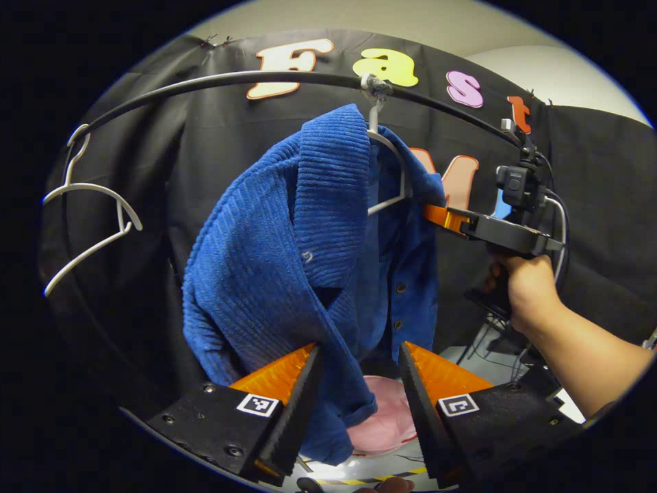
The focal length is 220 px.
Looking at this photo, what's the depth of point <481, 168>?
=> about 23.9 inches
Estimate how far from the lens point <315, 110> is.
=> about 20.3 inches
Distance of point <480, 255> from camera < 42 inches?
=> yes
Which is nearer in depth, point <306, 355> or point <398, 107>?
=> point <306, 355>
Could you estimate how far point <464, 246> is from the camera?
=> about 27.9 inches
